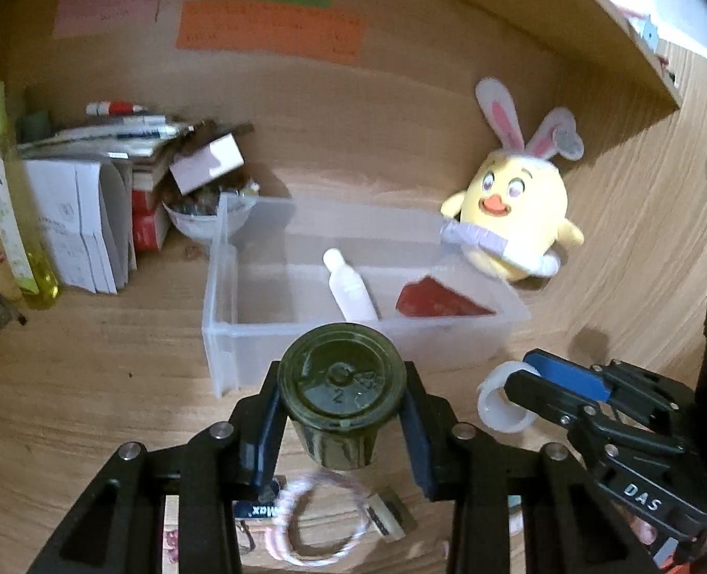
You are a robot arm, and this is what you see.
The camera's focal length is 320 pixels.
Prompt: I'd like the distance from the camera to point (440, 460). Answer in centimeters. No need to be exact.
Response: Maybe 7 centimeters.

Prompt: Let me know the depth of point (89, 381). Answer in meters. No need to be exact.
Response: 0.18 meters, roughly.

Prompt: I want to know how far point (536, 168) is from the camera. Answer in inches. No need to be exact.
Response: The depth is 13 inches.

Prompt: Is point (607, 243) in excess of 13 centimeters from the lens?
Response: Yes.

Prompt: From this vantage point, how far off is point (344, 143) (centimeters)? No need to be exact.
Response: It's 37 centimeters away.

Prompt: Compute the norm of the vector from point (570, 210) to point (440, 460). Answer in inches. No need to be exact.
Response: 18 inches or so.

